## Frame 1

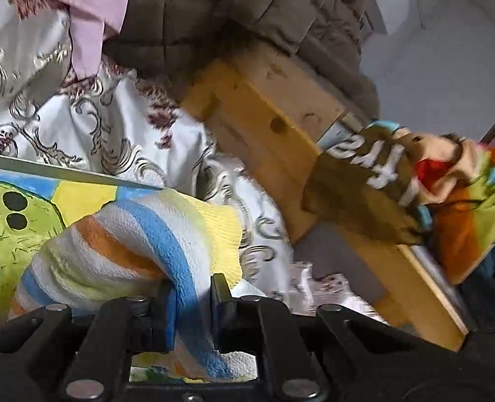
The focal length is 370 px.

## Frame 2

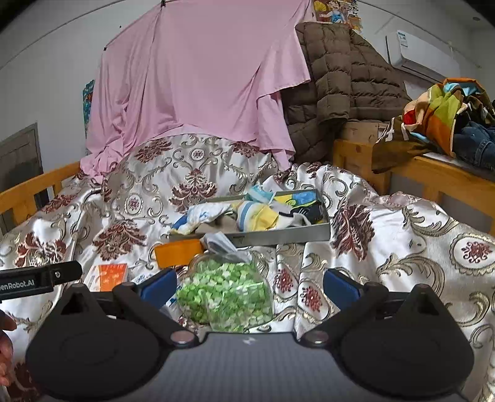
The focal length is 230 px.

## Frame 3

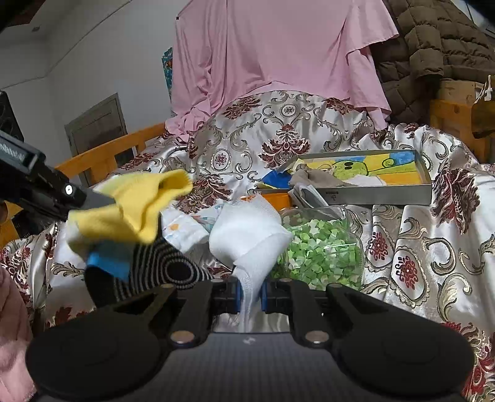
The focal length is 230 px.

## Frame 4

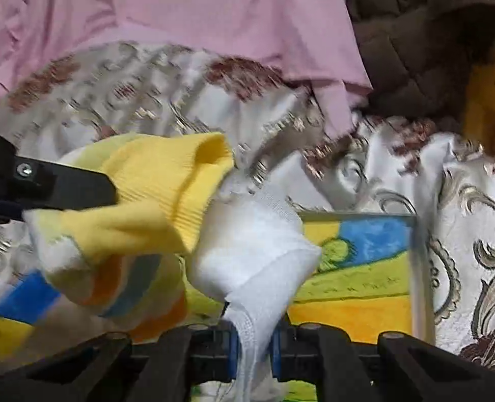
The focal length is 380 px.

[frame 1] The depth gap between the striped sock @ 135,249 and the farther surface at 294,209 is 39.0 centimeters.
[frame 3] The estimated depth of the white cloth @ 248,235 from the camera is 14.4 centimeters.
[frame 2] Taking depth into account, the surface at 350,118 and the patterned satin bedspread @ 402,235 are 58.8 centimeters apart.
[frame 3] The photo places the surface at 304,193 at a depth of 31.8 centimeters.
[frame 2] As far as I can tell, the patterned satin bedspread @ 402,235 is 30.1 centimeters from the camera.
